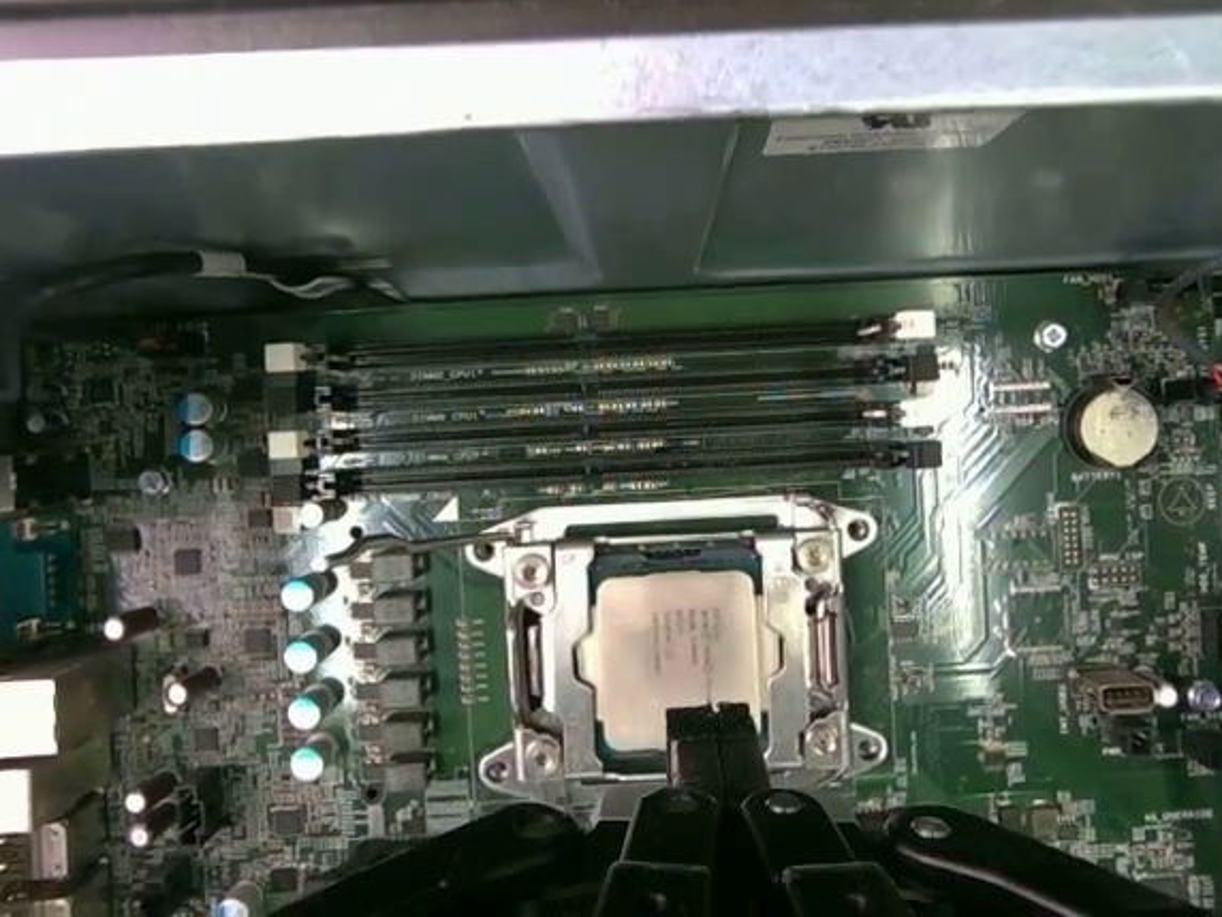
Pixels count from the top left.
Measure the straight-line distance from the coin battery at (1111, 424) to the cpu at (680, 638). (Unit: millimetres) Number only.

119

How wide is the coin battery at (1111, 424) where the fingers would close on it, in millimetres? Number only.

23

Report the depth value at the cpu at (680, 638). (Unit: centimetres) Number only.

20.5

